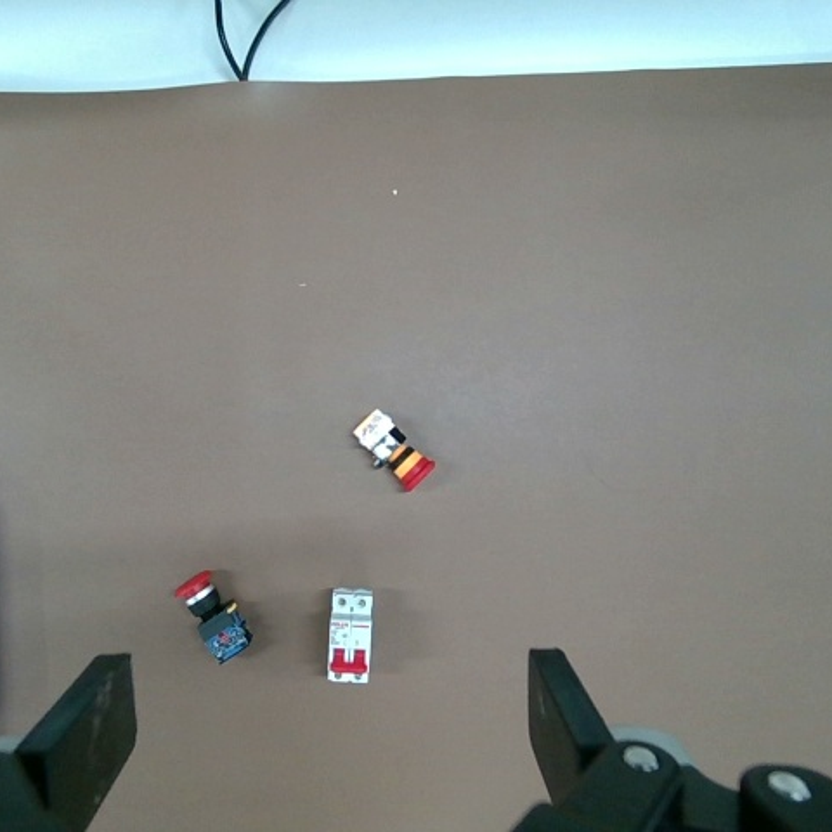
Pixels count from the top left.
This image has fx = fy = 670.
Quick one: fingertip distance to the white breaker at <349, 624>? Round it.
0.42 m
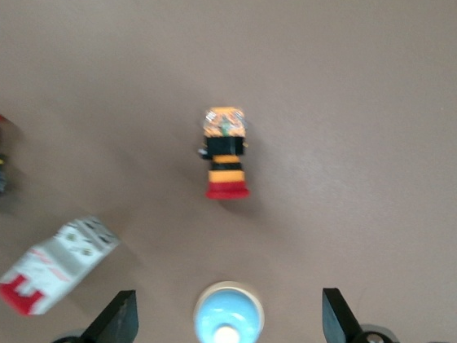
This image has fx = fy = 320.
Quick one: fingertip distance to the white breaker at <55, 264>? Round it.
0.15 m
